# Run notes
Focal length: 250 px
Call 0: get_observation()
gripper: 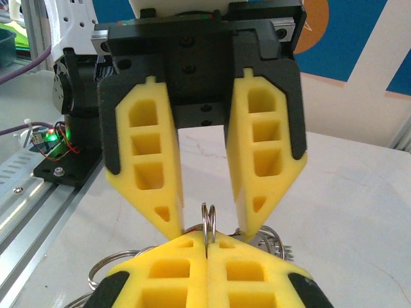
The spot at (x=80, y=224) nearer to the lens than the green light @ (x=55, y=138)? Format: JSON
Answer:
{"value": true}
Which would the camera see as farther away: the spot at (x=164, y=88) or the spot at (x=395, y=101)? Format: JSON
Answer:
{"value": "spot at (x=395, y=101)"}
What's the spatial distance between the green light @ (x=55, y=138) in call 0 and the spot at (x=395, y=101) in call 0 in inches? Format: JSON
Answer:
{"value_in": 31.6}
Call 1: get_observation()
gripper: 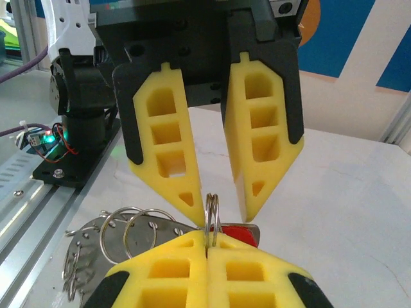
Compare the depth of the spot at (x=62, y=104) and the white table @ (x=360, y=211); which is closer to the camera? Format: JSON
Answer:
{"value": "spot at (x=62, y=104)"}
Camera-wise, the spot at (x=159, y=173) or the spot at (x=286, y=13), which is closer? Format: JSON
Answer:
{"value": "spot at (x=159, y=173)"}
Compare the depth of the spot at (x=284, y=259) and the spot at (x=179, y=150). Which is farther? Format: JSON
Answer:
{"value": "spot at (x=284, y=259)"}
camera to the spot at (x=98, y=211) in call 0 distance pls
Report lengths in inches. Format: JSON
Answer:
{"value_in": 12.4}
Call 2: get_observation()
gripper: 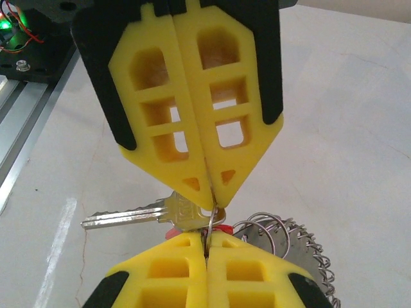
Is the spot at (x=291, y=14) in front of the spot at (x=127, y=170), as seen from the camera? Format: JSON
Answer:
{"value": false}
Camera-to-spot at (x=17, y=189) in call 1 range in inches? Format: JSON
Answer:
{"value_in": 12.6}
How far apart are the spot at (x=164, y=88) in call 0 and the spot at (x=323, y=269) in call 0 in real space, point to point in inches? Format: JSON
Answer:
{"value_in": 12.3}
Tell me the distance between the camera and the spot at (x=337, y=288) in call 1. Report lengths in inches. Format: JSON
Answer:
{"value_in": 11.4}
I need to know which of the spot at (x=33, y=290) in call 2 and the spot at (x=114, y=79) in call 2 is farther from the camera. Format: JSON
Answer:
{"value": "spot at (x=33, y=290) in call 2"}
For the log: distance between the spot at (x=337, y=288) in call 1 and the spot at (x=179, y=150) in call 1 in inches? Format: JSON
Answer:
{"value_in": 11.8}
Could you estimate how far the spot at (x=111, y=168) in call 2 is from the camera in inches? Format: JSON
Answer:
{"value_in": 9.0}
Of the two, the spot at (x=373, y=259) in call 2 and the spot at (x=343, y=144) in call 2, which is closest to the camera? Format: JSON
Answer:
{"value": "spot at (x=373, y=259) in call 2"}
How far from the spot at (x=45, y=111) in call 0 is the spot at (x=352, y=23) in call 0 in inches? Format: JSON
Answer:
{"value_in": 27.3}
